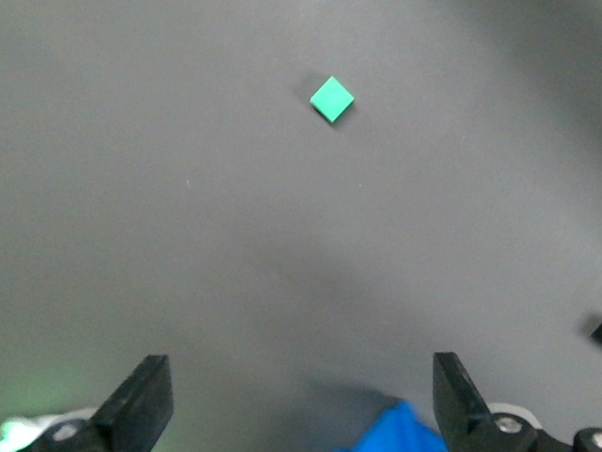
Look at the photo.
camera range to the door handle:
not in this picture
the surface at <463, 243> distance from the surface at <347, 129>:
205 mm
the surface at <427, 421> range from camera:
621 mm
